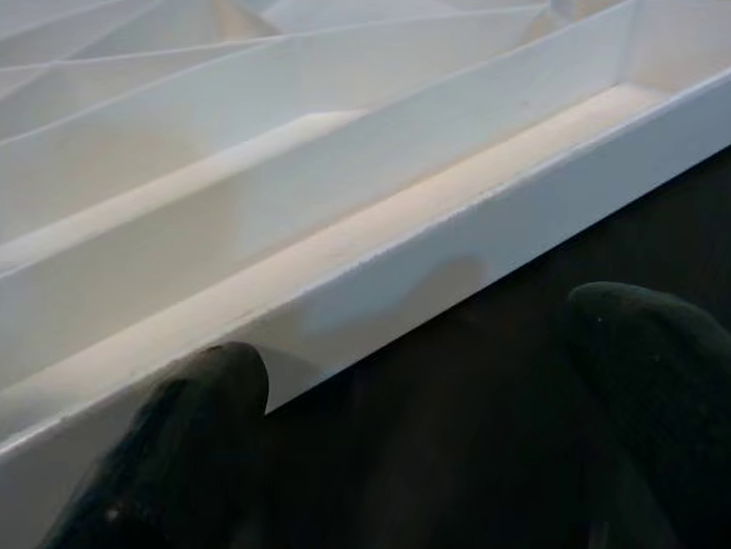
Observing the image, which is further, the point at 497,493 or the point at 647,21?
the point at 647,21

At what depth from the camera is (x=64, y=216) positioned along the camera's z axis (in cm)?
16.8

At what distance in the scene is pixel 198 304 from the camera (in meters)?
0.147

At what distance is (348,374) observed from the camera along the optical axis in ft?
0.435

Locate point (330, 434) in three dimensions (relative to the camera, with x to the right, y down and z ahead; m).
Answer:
(-0.009, 0.039, 0.124)

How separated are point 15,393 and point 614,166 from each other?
0.567ft

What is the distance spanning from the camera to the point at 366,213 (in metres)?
0.171

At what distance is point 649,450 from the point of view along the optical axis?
7.4 centimetres

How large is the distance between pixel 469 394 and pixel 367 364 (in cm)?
2.7

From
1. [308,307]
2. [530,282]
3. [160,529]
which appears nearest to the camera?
[160,529]

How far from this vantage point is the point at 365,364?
13.4cm

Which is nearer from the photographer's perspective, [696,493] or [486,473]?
[696,493]

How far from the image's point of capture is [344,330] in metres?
0.119

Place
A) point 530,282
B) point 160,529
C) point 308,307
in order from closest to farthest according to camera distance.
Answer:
point 160,529 → point 308,307 → point 530,282

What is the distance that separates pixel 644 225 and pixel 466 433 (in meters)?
0.092

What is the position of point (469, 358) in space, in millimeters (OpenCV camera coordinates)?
(27, 22, 133)

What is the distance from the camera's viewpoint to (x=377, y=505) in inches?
4.49

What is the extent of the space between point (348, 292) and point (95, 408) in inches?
2.02

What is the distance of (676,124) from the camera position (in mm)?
145

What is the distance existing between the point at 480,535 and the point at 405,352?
4.7cm

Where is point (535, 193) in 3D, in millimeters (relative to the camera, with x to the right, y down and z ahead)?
(43, -20, 127)

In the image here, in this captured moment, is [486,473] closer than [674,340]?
No

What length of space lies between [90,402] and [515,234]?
0.104 metres
